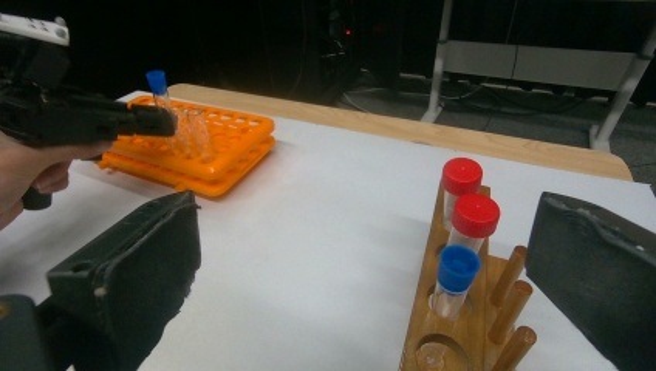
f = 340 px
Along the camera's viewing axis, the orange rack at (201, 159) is 36 cm out.
